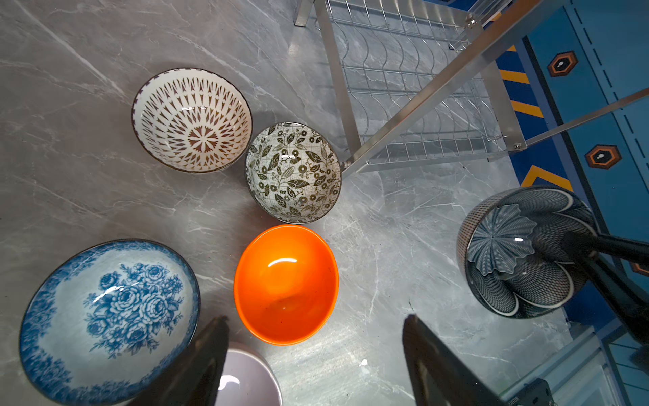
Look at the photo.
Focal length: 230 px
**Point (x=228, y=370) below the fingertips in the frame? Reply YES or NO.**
YES

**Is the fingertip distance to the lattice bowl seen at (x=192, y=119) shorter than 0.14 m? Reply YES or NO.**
NO

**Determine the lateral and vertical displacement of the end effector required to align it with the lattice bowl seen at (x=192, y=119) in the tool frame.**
0.152 m to the left, then 0.044 m up

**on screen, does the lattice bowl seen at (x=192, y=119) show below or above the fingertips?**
above

